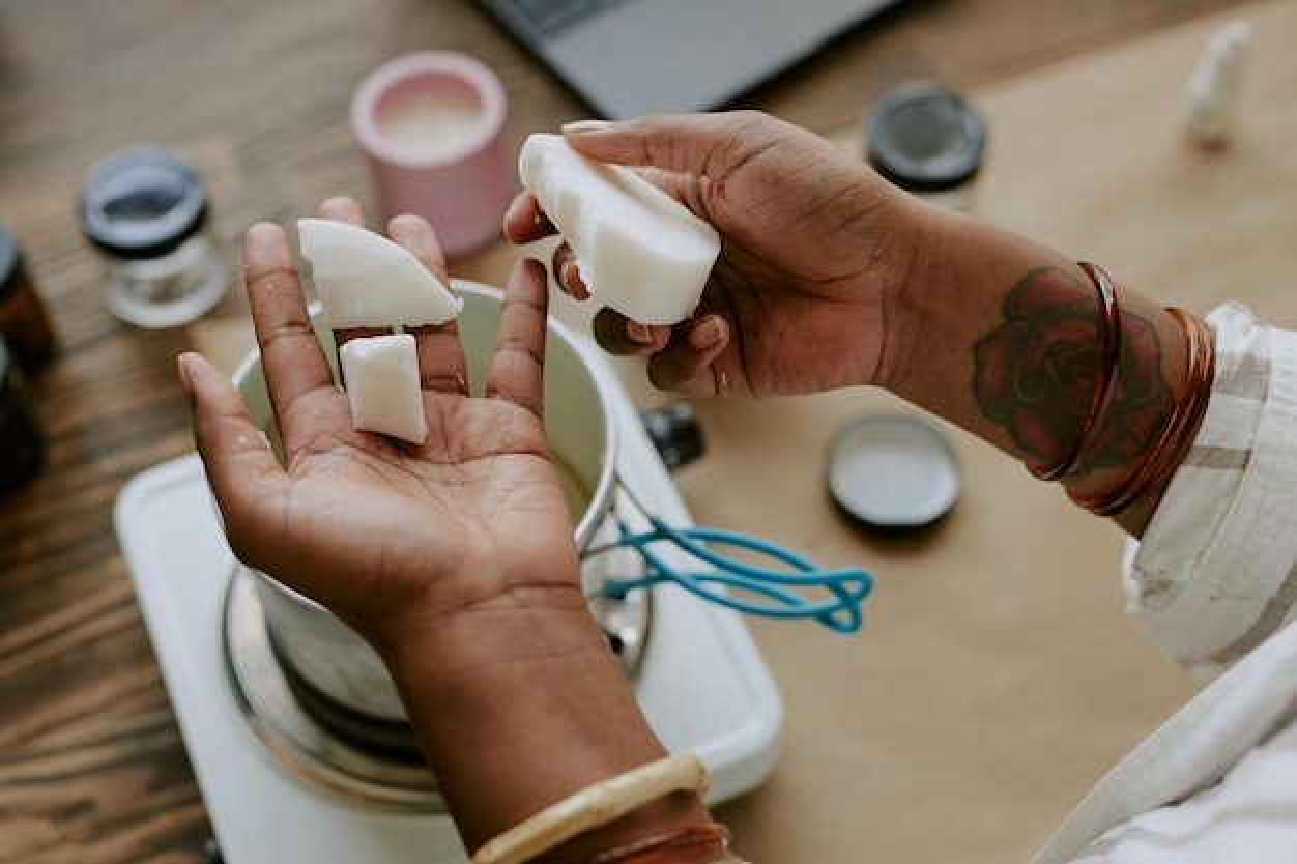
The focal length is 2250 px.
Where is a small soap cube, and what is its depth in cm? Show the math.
Position in the image: (384, 386)
Opposite edges: (365, 336), (405, 440)
Size in pixels = √((405 − 365)² + (440 − 336)²) = 111 px
Real size ≈ 3.5 cm
Depth = focal length × real size ÷ size in pixels = 2250 × 3.5 ÷ 111 = 70.9 cm
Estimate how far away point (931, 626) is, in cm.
86.8
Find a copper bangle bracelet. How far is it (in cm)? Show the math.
Position in the image: (1101, 386)
Opposite edges: (1074, 473), (1111, 280)
Size in pixels = √((1111 − 1074)² + (473 − 280)²) = 197 px
Real size ≈ 6.8 cm
Depth = focal length × real size ÷ size in pixels = 2250 × 6.8 ÷ 197 = 77.7 cm
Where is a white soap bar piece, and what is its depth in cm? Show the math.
Position in the image: (622, 233)
Opposite edges: (523, 144), (697, 301)
Size in pixels = √((697 − 523)² + (301 − 144)²) = 234 px
Real size ≈ 7.7 cm
Depth = focal length × real size ÷ size in pixels = 2250 × 7.7 ÷ 234 = 74.0 cm
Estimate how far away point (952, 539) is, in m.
0.891
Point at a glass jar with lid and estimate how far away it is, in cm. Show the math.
Position in the image: (927, 141)
Opposite edges: (883, 96), (972, 208)
Size in pixels = √((972 − 883)² + (208 − 96)²) = 143 px
Real size ≈ 6.1 cm
Depth = focal length × real size ÷ size in pixels = 2250 × 6.1 ÷ 143 = 96.0 cm
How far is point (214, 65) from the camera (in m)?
1.028
